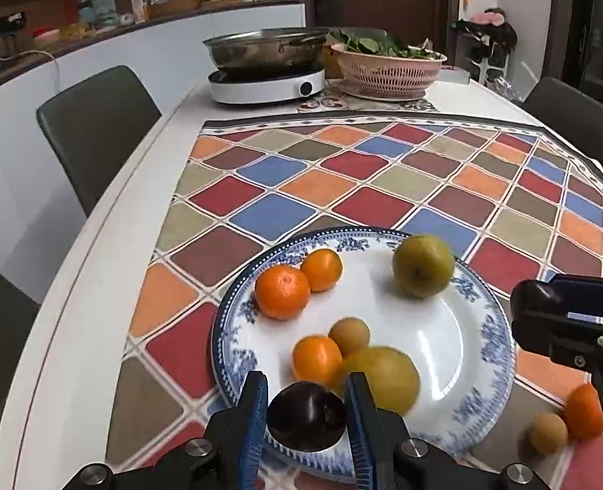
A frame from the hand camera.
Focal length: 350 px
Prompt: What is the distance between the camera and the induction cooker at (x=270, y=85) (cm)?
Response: It's about 61.8 centimetres away.

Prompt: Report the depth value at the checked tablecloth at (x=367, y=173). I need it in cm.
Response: It's 43.0 centimetres away.

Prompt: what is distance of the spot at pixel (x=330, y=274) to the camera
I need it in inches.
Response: Maybe 10.5 inches.

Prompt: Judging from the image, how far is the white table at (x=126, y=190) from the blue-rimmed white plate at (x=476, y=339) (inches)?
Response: 17.8 inches or so.

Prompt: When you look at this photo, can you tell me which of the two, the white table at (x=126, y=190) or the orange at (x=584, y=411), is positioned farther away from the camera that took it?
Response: I'd go with the white table.

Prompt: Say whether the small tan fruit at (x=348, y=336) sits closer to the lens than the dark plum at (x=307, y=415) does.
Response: no

